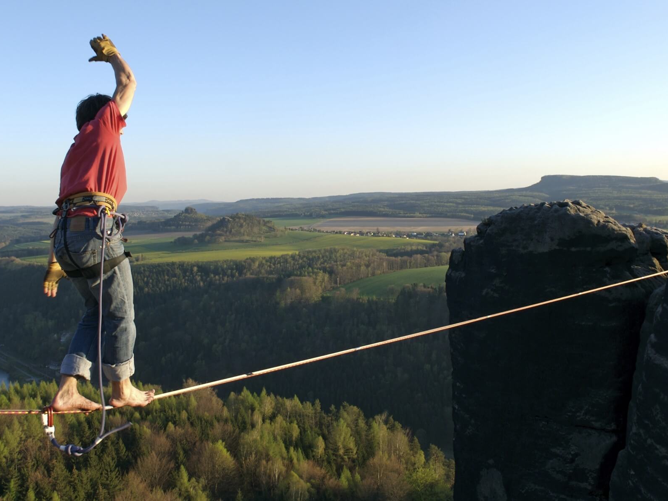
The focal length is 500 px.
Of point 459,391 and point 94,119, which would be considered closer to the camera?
point 94,119

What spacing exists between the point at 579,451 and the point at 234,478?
2472cm

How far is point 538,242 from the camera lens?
29.0 feet

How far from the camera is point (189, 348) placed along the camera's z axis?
73862 mm

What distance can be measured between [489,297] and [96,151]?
7.53 metres

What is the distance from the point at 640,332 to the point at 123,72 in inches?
316

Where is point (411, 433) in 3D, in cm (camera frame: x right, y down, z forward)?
(798, 1885, 5092)

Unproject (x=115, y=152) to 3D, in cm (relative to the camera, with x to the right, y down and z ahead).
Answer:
(-196, -89, 453)

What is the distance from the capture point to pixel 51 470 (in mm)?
27528

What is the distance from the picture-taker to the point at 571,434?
823 cm

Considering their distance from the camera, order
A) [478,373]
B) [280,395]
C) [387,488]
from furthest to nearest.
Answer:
[280,395] > [387,488] > [478,373]

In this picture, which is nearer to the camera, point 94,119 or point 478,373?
point 94,119

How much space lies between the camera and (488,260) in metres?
9.69

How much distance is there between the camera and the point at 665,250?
30.1 feet

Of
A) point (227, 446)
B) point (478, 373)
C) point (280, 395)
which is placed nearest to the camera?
point (478, 373)

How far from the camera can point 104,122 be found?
445cm

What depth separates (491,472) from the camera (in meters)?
9.35

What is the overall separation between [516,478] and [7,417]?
39.4 m

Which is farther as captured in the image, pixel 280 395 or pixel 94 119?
pixel 280 395

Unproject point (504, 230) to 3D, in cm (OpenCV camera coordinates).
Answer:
(324, -37, 934)

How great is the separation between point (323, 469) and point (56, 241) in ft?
96.1

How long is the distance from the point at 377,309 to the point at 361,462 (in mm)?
36144

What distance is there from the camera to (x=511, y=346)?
29.4 feet
